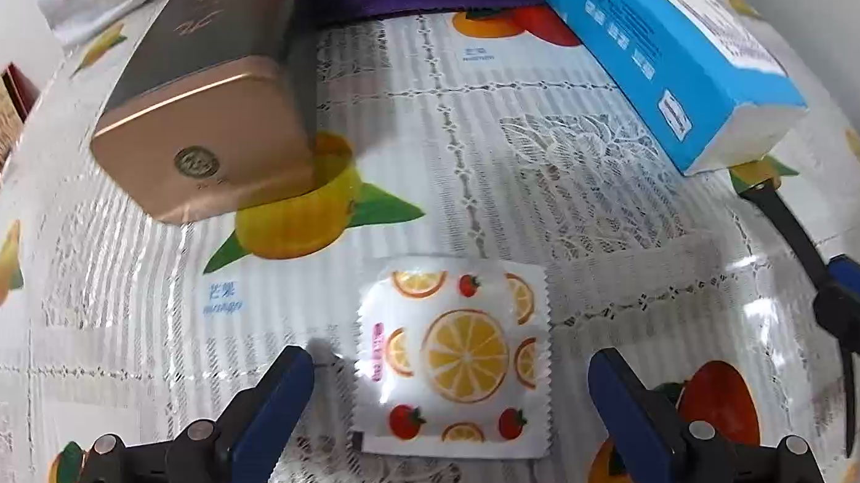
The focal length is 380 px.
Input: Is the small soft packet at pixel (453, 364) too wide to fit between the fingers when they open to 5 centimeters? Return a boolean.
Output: true
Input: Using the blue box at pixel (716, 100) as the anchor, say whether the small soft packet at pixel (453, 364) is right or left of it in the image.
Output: left
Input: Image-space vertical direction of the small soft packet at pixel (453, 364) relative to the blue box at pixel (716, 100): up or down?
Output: down
